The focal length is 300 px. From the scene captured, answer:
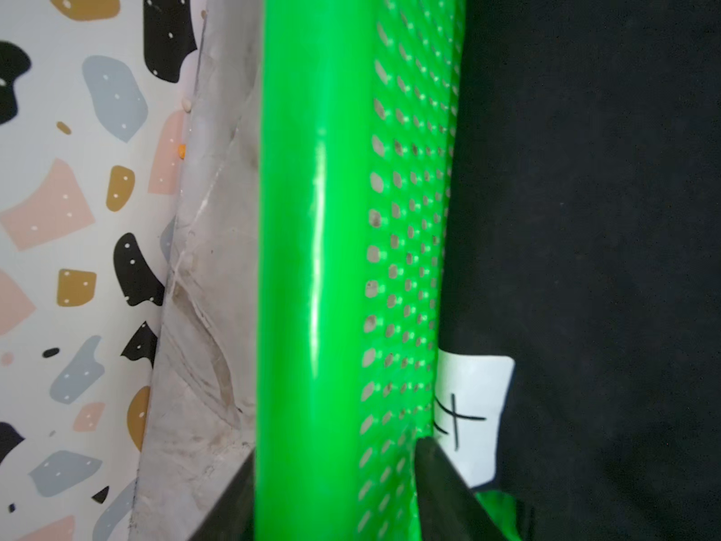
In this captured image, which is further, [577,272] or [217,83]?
[217,83]

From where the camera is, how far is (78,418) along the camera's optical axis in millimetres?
185

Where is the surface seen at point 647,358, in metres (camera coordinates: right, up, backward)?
(0.083, -0.024, -0.089)

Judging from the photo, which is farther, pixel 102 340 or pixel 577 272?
pixel 102 340

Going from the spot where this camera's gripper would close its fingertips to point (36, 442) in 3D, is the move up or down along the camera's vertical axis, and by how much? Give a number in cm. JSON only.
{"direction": "down", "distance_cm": 4.0}

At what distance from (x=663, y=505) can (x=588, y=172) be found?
9.5cm

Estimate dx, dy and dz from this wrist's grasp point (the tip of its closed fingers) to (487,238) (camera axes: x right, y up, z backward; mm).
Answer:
(43, 63, -4)

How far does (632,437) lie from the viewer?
91mm

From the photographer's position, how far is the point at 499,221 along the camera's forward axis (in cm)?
9.7

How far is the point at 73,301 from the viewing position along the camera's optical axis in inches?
6.76

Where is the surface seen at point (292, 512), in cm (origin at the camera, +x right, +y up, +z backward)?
(-1.2, -4.1, -5.3)

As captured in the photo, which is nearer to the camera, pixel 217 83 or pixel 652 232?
pixel 652 232

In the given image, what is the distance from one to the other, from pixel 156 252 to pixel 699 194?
268 millimetres

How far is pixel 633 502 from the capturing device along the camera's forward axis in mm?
93

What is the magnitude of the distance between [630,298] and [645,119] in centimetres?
4.7

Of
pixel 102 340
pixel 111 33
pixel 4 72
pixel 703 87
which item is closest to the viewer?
pixel 703 87

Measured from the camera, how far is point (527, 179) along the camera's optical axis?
95 mm

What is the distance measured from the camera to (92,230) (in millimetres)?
174

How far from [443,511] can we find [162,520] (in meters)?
0.236

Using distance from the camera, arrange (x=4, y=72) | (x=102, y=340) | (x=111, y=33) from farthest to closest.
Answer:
(x=102, y=340) > (x=111, y=33) > (x=4, y=72)

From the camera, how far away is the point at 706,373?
85mm

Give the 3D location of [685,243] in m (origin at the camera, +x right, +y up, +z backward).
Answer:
(0.089, 0.007, -0.086)

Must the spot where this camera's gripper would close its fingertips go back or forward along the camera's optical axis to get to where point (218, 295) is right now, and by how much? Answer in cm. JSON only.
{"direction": "forward", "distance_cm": 8.6}

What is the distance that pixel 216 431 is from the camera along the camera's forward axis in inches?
7.15

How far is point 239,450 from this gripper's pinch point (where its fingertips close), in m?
0.117

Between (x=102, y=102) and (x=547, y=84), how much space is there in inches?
8.54

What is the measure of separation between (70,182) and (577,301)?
0.783 ft
